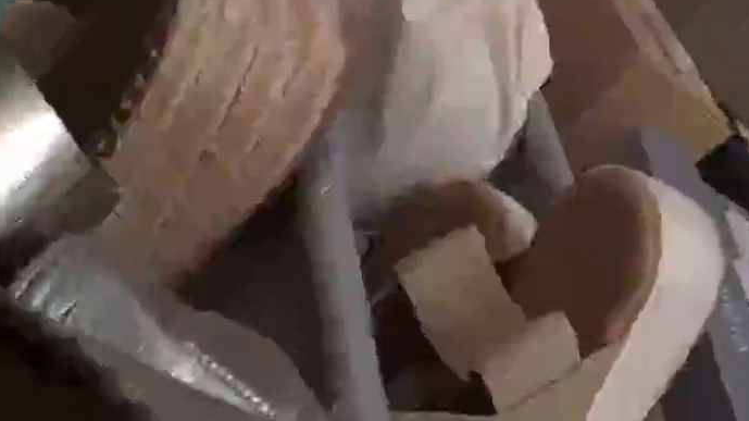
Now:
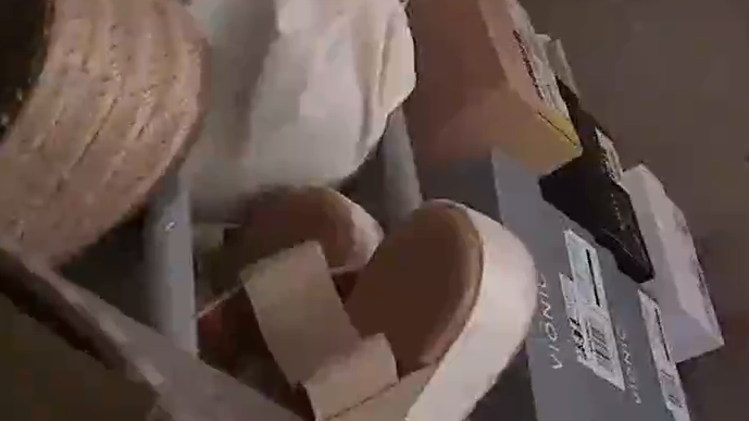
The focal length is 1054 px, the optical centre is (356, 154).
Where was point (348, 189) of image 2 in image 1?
[494, 179]
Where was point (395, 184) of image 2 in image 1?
[543, 170]
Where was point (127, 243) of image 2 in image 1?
[283, 213]
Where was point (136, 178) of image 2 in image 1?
[284, 141]
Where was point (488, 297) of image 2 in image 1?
[673, 259]
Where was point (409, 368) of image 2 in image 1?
[592, 346]
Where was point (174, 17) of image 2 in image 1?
out of view
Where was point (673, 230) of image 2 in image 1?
out of view
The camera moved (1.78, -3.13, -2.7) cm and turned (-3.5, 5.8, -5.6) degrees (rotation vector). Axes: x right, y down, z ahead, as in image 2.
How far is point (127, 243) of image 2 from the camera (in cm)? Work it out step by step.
Match in image 1: (283, 213)
Lens distortion: small
Corrected for the turn = (283, 213) rotated by (3.5, -5.8, 5.6) degrees = (173, 136)
Disparity in y = 136 − 243 = -107 px
Pixels from centre = 136 − 154 = -18 px
Depth = (focal length × move down − pixels from centre × move ahead) / disparity = (1054 × (-3.13) − (-18) × (-2.7)) / (-107) = (-3299.02 − 48.6) / (-107) = -3347.62 / (-107) = 31.3 cm
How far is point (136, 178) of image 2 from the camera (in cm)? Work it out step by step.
Match in image 1: (284, 141)
Lens distortion: small
Corrected for the turn = (284, 141) rotated by (3.5, -5.8, 5.6) degrees = (180, 64)
Disparity in y = 64 − 178 = -114 px
Pixels from centre = 64 − 154 = -90 px
Depth = (focal length × move down − pixels from centre × move ahead) / disparity = (1054 × (-3.13) − (-90) × (-2.7)) / (-114) = (-3299.02 − 243) / (-114) = -3542.02 / (-114) = 31.1 cm
